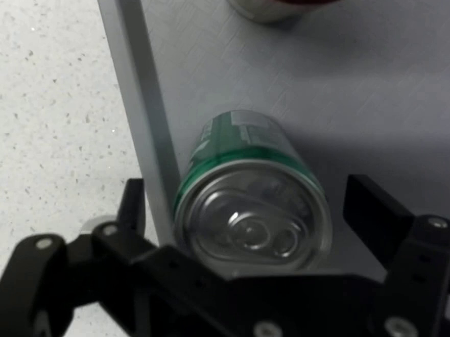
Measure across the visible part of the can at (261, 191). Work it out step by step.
True size ≈ 5.0 cm
Edge pixels: (176, 197), (321, 187)
Size in the image = sqrt((321 - 176)^2 + (197 - 187)^2) = 145 px
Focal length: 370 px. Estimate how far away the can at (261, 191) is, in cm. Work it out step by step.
Depth = focal length * true size / size in the image = 370 * 5.0 / 145 = 12.8 cm
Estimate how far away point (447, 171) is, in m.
0.222
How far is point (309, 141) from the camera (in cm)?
22.7
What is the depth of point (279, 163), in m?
0.128
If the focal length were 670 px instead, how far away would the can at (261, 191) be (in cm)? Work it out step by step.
Depth = focal length * true size / size in the image = 670 * 5.0 / 145 = 23.1 cm
